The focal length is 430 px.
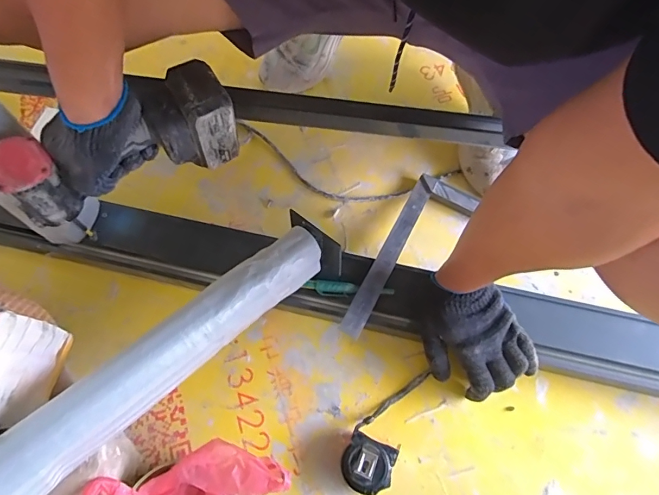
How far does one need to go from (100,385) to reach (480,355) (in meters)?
0.410

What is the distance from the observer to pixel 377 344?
0.591 metres

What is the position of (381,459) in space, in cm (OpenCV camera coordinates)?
(6.0, 24.5, 49.8)

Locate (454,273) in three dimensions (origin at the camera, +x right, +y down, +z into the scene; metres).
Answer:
(0.142, 0.029, 0.488)

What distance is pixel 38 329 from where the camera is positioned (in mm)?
413

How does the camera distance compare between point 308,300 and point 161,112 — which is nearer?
point 161,112

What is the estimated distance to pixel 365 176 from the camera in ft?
2.280

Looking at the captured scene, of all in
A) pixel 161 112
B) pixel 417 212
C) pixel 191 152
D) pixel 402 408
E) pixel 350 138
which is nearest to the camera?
pixel 161 112

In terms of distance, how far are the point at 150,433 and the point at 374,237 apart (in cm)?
40.2

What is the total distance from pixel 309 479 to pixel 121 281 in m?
0.380

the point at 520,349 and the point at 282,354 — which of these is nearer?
the point at 520,349

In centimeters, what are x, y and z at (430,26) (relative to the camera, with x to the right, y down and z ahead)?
(11.0, -24.1, 46.2)

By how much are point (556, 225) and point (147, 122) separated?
0.406m

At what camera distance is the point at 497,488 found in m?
0.513

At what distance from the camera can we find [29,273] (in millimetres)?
636

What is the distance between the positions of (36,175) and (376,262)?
1.328 feet

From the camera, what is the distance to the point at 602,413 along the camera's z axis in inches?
21.48

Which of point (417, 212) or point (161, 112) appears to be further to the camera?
point (417, 212)

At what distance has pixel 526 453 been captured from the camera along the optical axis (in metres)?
0.536

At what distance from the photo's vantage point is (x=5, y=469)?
0.341m

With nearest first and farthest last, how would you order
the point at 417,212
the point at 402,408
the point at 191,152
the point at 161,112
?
the point at 161,112, the point at 191,152, the point at 402,408, the point at 417,212

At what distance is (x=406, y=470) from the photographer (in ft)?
1.715

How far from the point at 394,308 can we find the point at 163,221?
0.367 metres
